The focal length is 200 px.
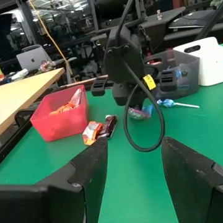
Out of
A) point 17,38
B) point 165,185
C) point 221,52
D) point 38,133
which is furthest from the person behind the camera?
point 17,38

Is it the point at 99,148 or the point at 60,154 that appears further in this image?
the point at 60,154

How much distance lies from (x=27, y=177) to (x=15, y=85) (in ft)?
3.129

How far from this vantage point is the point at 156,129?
15.98 inches

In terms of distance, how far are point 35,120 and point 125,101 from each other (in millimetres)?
213

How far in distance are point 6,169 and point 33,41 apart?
260.3cm

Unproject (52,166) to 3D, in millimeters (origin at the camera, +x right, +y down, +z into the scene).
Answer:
(-115, 108, 388)

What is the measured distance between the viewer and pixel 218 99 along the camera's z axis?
0.446 metres

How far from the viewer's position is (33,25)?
2629mm

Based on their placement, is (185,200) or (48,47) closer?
(185,200)

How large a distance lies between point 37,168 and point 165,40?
2.788ft

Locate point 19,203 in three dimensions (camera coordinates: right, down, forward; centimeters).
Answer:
(-1.7, 1.7, 3.6)

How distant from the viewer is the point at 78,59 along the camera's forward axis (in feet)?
9.553

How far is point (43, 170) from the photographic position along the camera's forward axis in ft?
1.263

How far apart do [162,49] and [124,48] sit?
80.1 cm

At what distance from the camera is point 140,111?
453 mm

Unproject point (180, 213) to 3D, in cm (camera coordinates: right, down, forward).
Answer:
(2.9, 4.2, 8.2)

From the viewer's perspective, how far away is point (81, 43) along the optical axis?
288.9cm

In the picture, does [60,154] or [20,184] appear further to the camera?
[60,154]

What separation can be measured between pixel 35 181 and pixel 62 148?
9.5cm

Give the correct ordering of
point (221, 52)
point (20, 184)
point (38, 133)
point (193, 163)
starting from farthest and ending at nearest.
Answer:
point (38, 133) → point (221, 52) → point (20, 184) → point (193, 163)

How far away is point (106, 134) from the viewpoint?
423 millimetres

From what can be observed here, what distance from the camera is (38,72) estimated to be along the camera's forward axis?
1.940m
